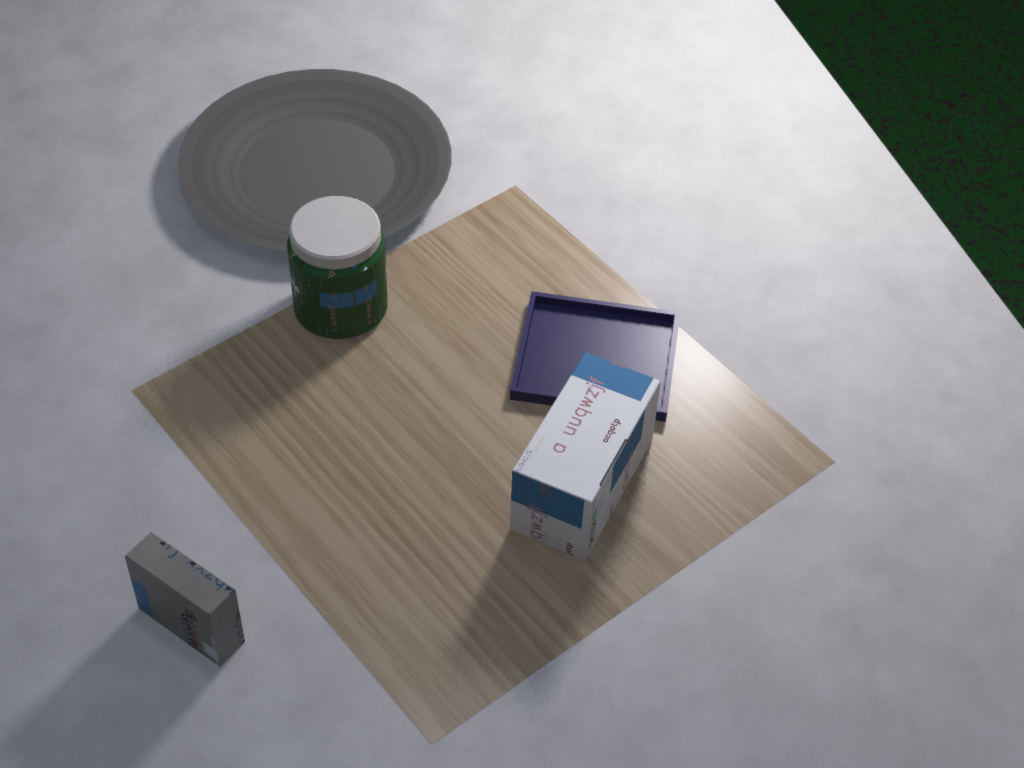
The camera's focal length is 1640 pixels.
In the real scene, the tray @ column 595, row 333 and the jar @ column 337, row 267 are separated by 0.2 metres, point to point.
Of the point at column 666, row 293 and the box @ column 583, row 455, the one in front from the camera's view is the box @ column 583, row 455.
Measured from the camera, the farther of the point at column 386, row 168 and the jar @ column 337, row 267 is the point at column 386, row 168.
